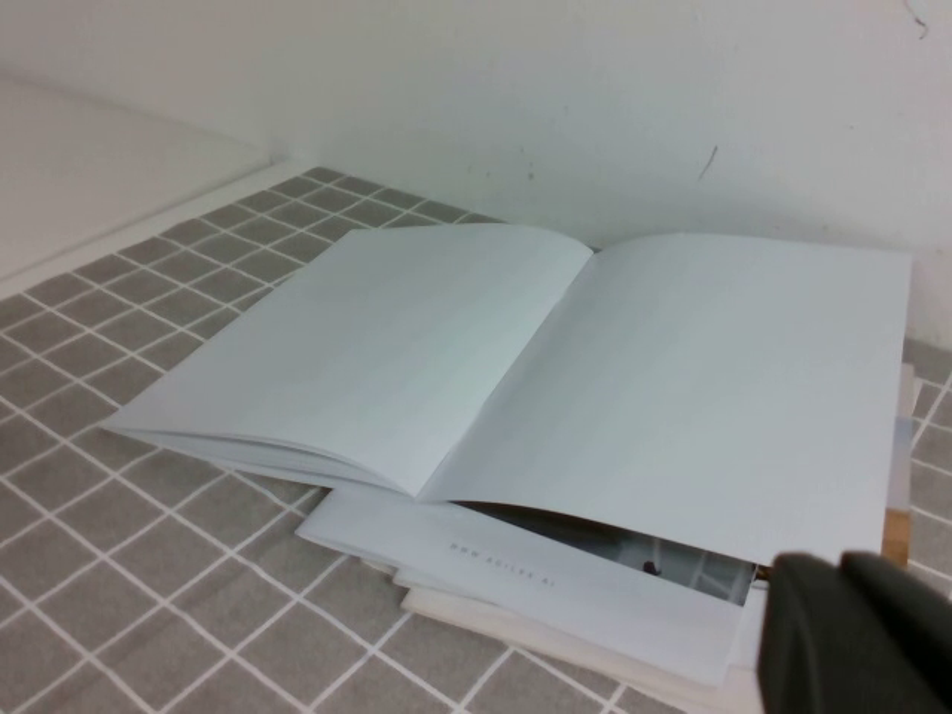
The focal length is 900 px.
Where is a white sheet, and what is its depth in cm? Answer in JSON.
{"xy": [702, 397], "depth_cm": 47.9}
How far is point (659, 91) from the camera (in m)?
0.63
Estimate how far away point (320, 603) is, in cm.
42.4
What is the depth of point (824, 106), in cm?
56.8
